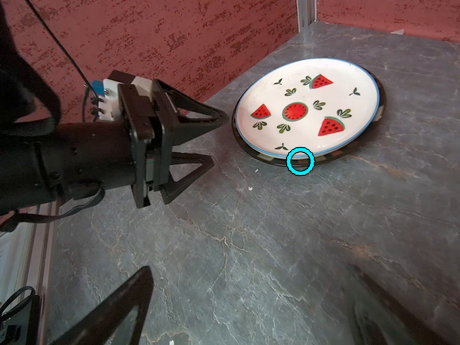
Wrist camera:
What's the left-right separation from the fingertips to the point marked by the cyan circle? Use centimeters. Right by 7.3 cm
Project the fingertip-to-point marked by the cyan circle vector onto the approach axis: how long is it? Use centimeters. Around 15.9 cm
